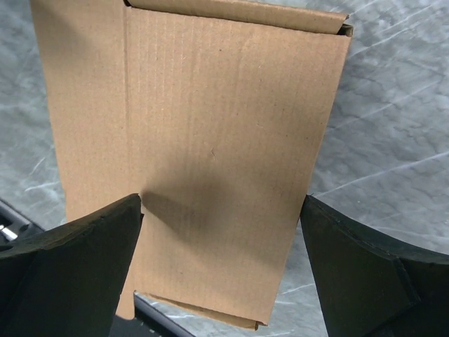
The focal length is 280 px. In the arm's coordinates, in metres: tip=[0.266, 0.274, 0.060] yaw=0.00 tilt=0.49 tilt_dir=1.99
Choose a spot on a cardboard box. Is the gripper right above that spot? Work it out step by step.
Cardboard box: pixel (192, 104)
Spot straight below the gripper: (219, 201)
Gap right in the picture ≈ -0.011 m
Gap up in the picture ≈ 0.052 m
Picture right, in the arm's axes = (cos(yaw), sin(yaw)) = (cos(0.00), sin(0.00)) = (1.000, 0.000)
Picture up, in the arm's axes = (-sin(yaw), cos(yaw)) = (0.000, 1.000)
Move = gap right × picture right + gap up × picture up = -0.011 × (1.000, 0.000) + 0.052 × (0.000, 1.000) = (-0.011, 0.052) m
New position = tip + move = (0.266, 0.274) + (-0.011, 0.052) = (0.255, 0.326) m
Distance to move = √((-0.011)² + 0.052²) = 0.053 m
Lined up (within 0.02 m)? 0.053 ≥ 0.02, so no
